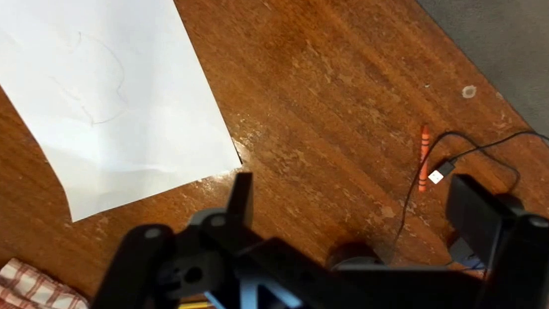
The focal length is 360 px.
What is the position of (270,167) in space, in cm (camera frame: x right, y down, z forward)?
(-0.5, 1.6, 43.5)

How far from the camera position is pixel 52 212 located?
1.527 feet

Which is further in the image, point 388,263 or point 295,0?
point 388,263

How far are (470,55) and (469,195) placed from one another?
1.135 metres

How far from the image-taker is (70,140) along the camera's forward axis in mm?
426

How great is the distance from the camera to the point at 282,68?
1.274 ft

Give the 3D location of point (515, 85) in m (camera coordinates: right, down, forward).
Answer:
(0.758, -0.219, 1.130)

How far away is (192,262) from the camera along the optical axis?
0.113m

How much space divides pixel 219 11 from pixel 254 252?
1.071ft

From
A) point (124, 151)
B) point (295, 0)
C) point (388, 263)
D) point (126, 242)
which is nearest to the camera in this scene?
point (126, 242)

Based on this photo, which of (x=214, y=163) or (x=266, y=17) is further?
(x=214, y=163)

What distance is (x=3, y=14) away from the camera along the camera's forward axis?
0.372 meters

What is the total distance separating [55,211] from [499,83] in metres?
1.222

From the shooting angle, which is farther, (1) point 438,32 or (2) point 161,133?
(2) point 161,133

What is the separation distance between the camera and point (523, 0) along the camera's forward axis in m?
1.032

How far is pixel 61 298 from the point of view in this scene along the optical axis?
50.0 centimetres

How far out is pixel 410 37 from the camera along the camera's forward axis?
0.373m

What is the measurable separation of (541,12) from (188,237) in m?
1.306

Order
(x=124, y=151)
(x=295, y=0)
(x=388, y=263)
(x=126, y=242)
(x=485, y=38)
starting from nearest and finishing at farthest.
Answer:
(x=126, y=242) < (x=295, y=0) < (x=124, y=151) < (x=388, y=263) < (x=485, y=38)

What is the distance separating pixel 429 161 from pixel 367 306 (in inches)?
15.40

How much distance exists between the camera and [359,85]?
0.393m

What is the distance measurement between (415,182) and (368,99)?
123 mm

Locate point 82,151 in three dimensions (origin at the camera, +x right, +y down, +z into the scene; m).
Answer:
(-0.225, -0.004, 0.431)
